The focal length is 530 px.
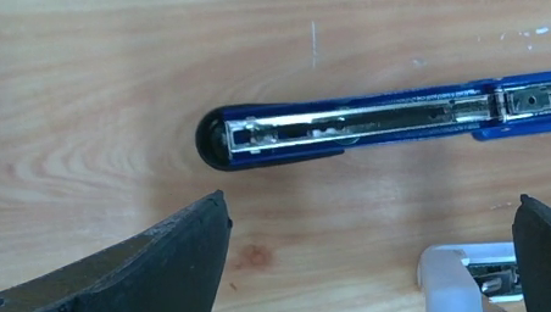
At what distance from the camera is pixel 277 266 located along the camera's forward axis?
0.250 meters

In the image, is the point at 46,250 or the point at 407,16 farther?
the point at 407,16

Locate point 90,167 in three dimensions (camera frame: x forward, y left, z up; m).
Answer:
(0.242, 0.076, -0.005)

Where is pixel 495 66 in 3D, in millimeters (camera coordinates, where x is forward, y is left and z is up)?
(268, -119, 49)

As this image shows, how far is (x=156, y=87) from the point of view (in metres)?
0.247

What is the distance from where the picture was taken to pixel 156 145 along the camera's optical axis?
9.67 inches

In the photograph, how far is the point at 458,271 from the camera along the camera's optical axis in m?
0.194

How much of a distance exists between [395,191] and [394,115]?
1.74 inches

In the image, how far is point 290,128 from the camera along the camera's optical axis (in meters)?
0.225

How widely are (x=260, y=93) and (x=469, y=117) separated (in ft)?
0.329

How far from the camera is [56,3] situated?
24.3cm

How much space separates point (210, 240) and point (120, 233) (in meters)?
0.115

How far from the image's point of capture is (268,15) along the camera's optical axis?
0.254 meters

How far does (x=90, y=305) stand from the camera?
0.274 feet

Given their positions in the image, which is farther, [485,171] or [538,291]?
[485,171]

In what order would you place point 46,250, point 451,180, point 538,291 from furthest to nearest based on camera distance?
1. point 451,180
2. point 46,250
3. point 538,291

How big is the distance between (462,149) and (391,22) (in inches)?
2.96
